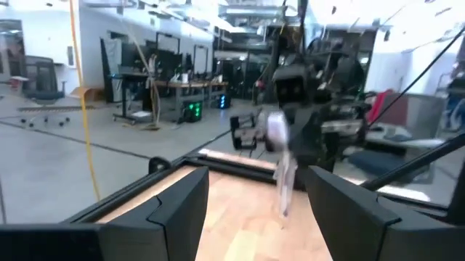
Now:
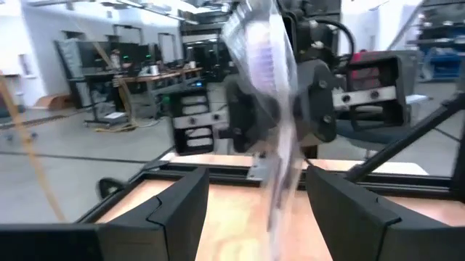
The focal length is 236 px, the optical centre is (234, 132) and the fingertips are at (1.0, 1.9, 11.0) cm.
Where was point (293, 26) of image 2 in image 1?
[328, 60]
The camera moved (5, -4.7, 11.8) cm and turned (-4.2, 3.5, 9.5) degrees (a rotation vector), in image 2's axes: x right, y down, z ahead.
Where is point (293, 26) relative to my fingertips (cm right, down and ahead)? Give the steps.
Same point in image 1: (328, 60)
Lens distortion: small
Without the rotation = (328, 60) rotated by (4.2, -3.5, -9.5) degrees = (300, 29)
Shift in x = 300 − 293 = 7 px, too small to triangulate
Estimated depth ≈ 19.3 cm
Right of the camera ≈ 4.9 cm
Down from the camera ≈ -8.8 cm
Offset = (right, down, depth) − fingertips = (4.9, -8.8, 19.3) − (1.0, 1.9, 11.0) = (3.9, -10.7, 8.3) cm
Between the fingers? no
